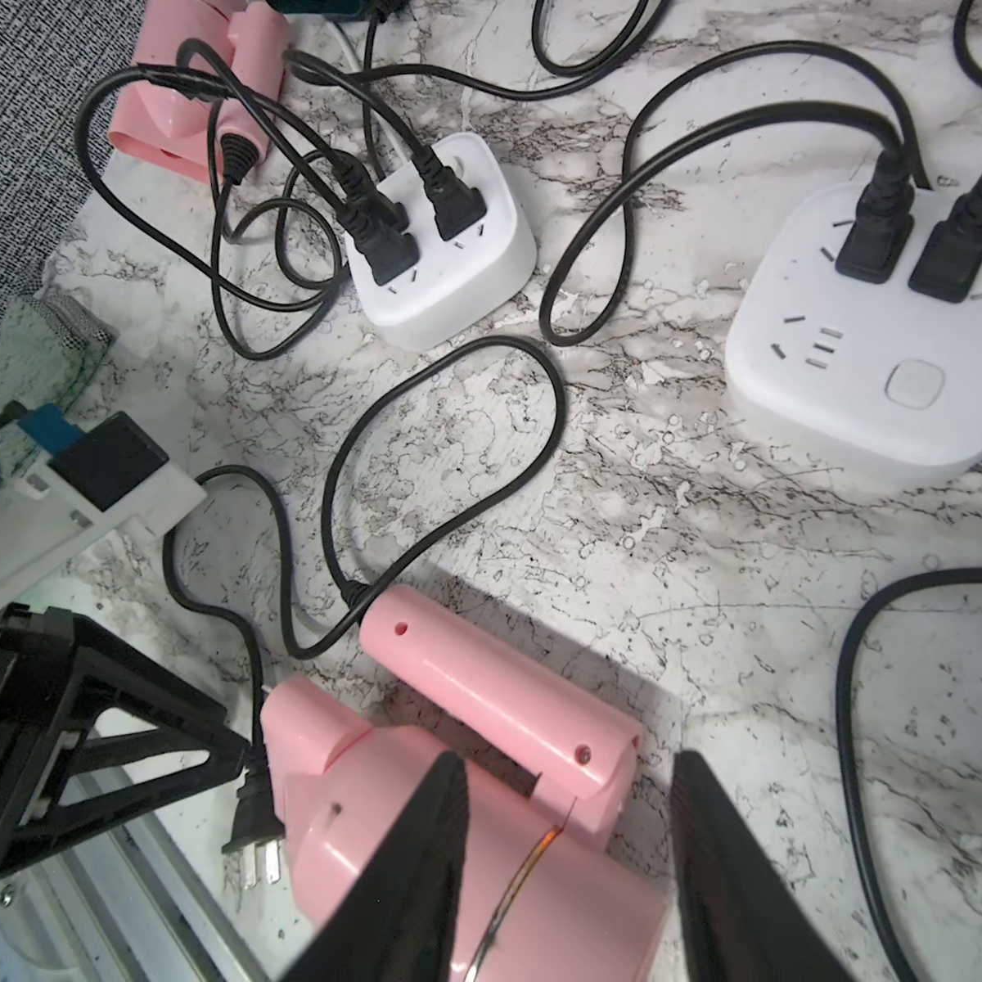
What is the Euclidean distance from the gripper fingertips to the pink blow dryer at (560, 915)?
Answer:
3.9 in
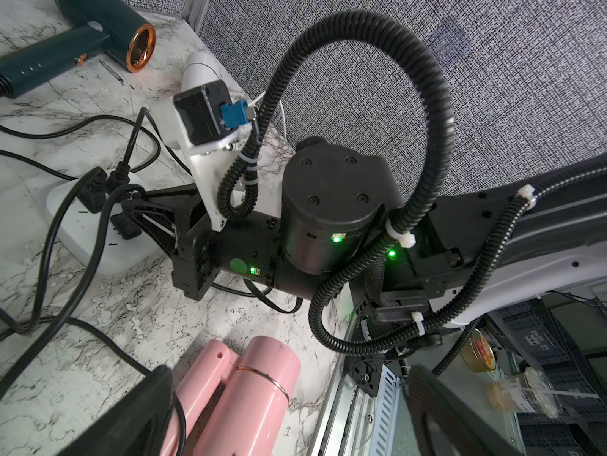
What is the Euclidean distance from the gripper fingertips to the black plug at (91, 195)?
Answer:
10.0 in
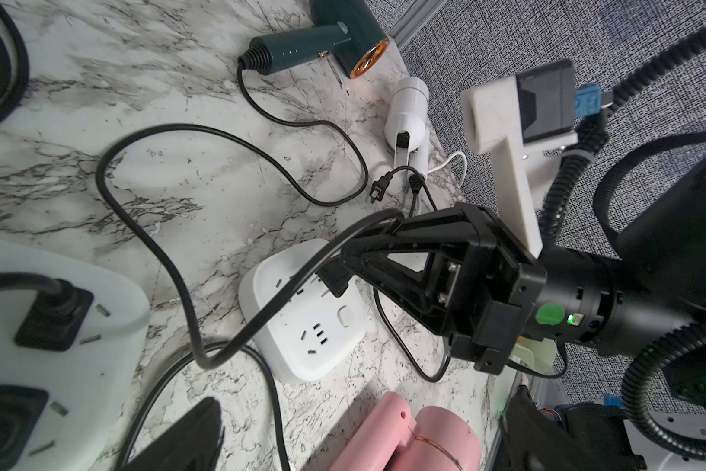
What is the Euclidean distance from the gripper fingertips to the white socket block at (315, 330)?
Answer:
5.3 in
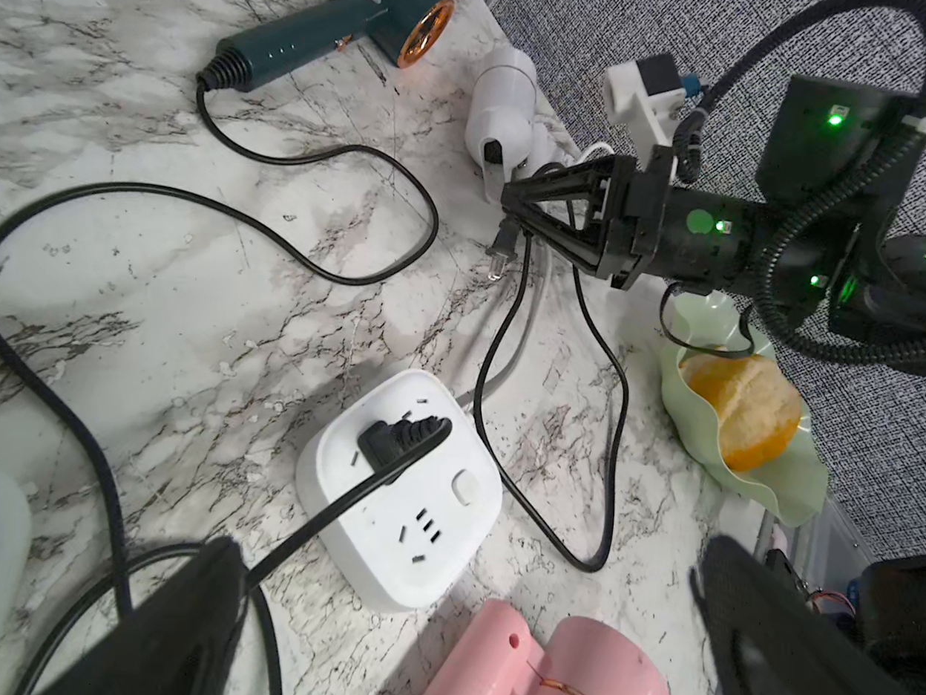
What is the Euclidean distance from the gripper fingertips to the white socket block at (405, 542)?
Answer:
6.4 in
